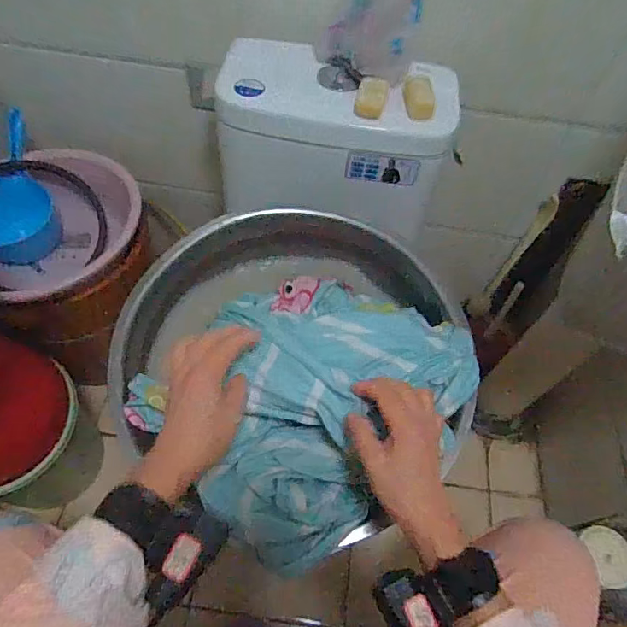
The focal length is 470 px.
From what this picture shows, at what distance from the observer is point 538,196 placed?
1049 millimetres

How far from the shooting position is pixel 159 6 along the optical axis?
0.903 m

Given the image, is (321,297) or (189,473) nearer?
(189,473)

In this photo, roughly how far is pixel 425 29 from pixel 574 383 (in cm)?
74.1

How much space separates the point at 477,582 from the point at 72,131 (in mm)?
1237

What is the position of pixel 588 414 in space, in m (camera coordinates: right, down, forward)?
(0.560, 0.206, 0.965)

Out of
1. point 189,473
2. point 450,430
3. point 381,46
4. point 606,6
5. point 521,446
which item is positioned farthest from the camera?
point 521,446

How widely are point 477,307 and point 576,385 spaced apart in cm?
33.8

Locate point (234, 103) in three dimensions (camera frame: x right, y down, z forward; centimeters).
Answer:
(-11.5, -30.6, 69.3)

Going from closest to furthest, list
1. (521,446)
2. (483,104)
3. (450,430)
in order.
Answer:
(450,430) → (483,104) → (521,446)

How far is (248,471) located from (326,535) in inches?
4.16

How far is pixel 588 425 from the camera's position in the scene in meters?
0.971

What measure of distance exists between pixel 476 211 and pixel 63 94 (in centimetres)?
101.1

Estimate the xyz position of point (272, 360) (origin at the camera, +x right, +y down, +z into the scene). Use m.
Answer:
(-0.043, 0.049, 0.493)

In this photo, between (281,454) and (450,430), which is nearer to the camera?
(281,454)

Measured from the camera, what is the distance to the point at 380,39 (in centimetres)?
65.4

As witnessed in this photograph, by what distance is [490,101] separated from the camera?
95.4 centimetres

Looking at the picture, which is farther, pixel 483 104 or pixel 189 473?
pixel 483 104

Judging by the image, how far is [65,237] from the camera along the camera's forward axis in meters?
0.959

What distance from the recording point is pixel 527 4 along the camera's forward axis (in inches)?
30.20

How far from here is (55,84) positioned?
3.627ft

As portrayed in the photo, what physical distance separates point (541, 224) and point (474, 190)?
0.165 m

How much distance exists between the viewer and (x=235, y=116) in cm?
70.5
